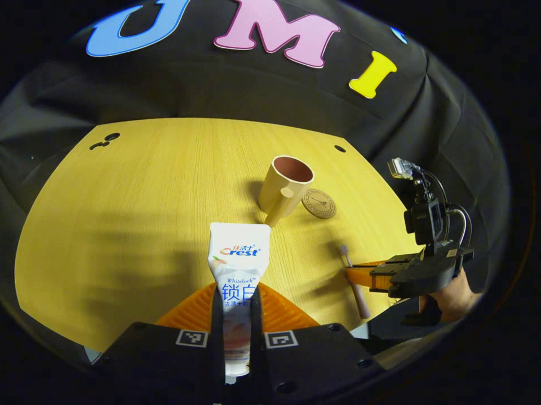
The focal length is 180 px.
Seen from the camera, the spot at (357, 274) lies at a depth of 28 cm.
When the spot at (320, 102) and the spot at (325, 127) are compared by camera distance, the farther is the spot at (325, 127).
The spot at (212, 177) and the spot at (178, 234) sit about 17 cm from each other.
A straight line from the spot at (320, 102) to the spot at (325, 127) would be 14 cm long.
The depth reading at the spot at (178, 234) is 26 cm.
